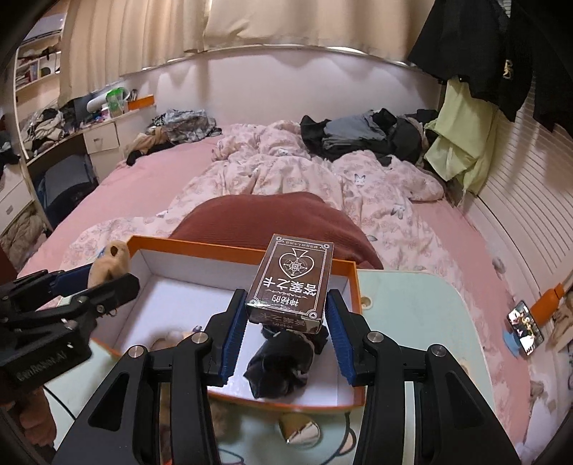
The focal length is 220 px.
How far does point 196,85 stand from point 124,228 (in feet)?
3.898

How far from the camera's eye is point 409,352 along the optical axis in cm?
6.6

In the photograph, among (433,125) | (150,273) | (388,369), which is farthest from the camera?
(433,125)

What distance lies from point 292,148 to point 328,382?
857 mm

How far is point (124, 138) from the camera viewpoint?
0.969m

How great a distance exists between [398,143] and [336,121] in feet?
1.067

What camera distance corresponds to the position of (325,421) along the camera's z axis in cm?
13.6

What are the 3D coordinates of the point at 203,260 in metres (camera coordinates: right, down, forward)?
(-0.083, 0.021, 0.214)

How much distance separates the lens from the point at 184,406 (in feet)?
0.137

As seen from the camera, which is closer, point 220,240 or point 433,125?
point 220,240

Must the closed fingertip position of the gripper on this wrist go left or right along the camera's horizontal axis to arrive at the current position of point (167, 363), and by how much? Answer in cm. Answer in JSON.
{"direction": "left", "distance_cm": 4.4}

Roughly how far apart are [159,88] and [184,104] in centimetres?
25.8

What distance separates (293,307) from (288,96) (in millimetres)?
1292

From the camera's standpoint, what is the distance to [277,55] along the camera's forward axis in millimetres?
912

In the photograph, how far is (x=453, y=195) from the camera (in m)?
0.785

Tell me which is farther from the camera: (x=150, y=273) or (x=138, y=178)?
(x=138, y=178)

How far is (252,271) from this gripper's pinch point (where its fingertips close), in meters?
0.090

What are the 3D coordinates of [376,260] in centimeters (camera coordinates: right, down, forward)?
(13.7, 3.0, 31.0)

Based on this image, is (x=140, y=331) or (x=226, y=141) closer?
(x=140, y=331)

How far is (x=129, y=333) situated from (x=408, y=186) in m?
0.907

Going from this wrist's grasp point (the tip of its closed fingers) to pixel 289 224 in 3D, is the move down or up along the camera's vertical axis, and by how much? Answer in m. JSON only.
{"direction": "up", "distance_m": 0.059}

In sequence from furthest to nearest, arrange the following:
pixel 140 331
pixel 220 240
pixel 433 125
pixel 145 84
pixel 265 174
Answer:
1. pixel 145 84
2. pixel 433 125
3. pixel 265 174
4. pixel 220 240
5. pixel 140 331

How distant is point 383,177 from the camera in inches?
28.24

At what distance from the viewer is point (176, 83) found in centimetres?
103.9

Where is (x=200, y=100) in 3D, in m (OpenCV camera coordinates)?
(-0.539, -0.888, 1.123)

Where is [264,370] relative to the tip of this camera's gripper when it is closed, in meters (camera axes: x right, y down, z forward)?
(-0.015, 0.053, 0.004)

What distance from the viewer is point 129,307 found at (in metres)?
0.200
